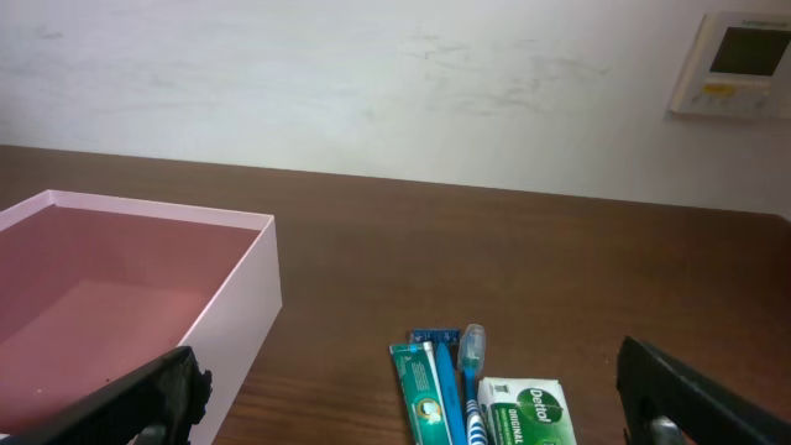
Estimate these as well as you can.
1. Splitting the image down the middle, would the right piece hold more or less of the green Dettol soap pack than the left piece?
more
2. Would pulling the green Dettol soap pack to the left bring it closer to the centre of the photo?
yes
